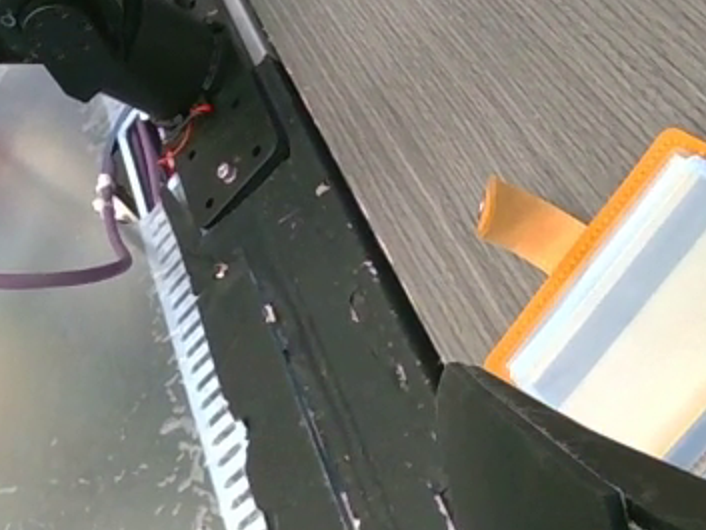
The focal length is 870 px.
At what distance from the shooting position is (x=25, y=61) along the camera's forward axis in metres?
0.42

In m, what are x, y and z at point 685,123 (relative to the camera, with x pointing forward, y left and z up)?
(0.307, -0.108, 0.047)

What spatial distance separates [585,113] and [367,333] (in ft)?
0.40

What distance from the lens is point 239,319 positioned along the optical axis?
1.394 feet

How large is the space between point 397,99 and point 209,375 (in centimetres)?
16.2

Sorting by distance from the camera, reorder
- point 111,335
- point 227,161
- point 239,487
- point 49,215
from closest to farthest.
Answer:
1. point 239,487
2. point 227,161
3. point 111,335
4. point 49,215

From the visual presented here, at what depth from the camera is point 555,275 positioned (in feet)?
1.04

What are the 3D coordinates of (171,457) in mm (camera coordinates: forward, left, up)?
(434, 94, -99)

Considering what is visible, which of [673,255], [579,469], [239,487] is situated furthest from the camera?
[239,487]

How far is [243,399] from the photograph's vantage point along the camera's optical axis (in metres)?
0.41

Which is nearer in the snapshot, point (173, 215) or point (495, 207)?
point (495, 207)

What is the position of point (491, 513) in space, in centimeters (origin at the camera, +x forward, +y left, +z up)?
(12.5, -1.9, -3.5)

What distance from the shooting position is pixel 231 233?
0.45m

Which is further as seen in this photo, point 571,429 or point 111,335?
point 111,335

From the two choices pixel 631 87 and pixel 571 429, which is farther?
pixel 631 87

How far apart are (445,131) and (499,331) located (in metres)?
0.09

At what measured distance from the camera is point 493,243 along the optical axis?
1.130 feet

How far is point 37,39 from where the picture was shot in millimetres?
404

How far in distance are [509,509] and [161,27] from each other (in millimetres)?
391

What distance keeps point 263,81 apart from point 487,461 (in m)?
0.37

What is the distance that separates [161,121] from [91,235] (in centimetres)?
10.5

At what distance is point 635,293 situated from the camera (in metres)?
0.29

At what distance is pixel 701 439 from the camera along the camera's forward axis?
265 millimetres
